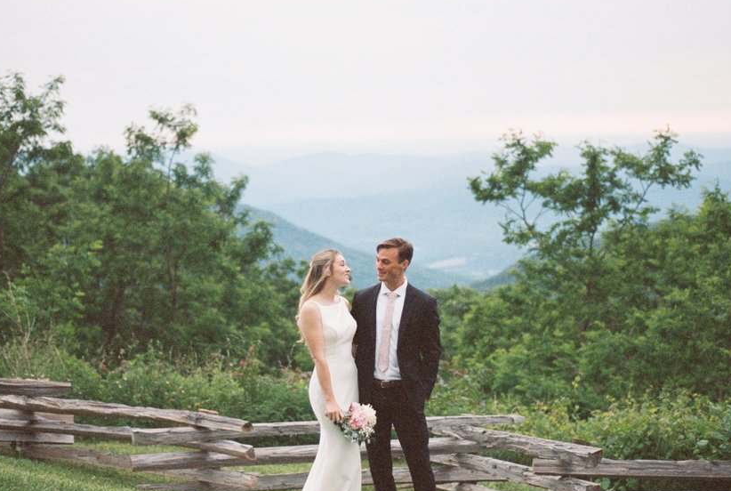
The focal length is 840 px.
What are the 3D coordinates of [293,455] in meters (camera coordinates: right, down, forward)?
(-0.84, 2.43, 9.65)

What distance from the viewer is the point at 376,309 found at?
7429 mm

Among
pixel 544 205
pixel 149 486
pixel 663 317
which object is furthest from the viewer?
pixel 544 205

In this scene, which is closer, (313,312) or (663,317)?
(313,312)

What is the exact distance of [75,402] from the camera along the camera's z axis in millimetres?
9806

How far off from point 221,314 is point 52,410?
18164mm

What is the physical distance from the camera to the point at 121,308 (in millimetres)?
28252

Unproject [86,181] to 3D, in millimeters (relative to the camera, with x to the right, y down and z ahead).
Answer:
(-10462, -2418, 31344)

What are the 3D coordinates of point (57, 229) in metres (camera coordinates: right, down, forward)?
(-9.47, -0.51, 25.63)

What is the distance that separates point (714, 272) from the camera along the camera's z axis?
2109 cm

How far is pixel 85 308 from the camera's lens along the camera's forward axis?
26537 millimetres

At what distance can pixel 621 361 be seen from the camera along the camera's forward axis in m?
21.1

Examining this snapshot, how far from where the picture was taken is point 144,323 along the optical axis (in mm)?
28261

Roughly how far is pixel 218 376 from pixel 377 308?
6.95 metres

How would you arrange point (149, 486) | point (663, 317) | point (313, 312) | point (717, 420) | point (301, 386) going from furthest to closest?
point (663, 317)
point (301, 386)
point (717, 420)
point (149, 486)
point (313, 312)

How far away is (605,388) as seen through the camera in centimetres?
2083

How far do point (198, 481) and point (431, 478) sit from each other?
3.29 metres

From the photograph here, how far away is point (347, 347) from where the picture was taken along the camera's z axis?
7.48 metres

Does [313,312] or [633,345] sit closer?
[313,312]

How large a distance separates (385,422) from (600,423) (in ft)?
16.1

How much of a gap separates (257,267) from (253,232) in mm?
1672

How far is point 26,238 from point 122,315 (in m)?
4.12

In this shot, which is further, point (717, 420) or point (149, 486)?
point (717, 420)
